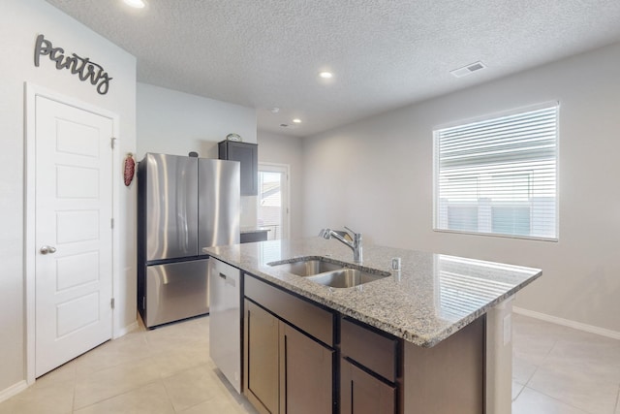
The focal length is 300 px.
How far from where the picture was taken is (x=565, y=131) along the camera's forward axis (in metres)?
3.00

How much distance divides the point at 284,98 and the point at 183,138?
4.83 ft

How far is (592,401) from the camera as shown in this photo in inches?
74.4

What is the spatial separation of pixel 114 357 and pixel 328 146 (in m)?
4.66

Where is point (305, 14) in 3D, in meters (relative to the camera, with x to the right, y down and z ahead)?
(-0.03, -1.50, 2.31)

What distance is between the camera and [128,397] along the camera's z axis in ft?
6.45

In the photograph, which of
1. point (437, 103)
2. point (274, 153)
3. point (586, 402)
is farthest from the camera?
point (274, 153)

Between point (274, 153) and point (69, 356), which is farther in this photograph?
point (274, 153)

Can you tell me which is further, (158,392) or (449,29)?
(449,29)

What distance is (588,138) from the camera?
287 cm

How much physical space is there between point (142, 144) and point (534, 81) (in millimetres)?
4541

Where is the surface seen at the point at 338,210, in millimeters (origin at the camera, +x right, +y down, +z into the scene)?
(549, 74, 5699)

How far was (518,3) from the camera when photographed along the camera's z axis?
2.16 metres

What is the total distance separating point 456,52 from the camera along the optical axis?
2.86m

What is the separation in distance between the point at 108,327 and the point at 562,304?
447 centimetres

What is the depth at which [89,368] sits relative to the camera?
2309mm

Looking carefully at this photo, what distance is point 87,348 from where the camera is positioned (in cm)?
255

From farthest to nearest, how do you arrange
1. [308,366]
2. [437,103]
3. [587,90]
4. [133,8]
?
[437,103] > [587,90] > [133,8] > [308,366]

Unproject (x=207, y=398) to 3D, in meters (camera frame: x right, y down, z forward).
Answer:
(-0.68, 1.27, 1.97)

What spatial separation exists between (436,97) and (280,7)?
266 cm

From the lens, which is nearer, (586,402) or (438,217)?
(586,402)

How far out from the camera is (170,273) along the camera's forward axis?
3113 millimetres

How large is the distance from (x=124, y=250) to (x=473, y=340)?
3060 millimetres
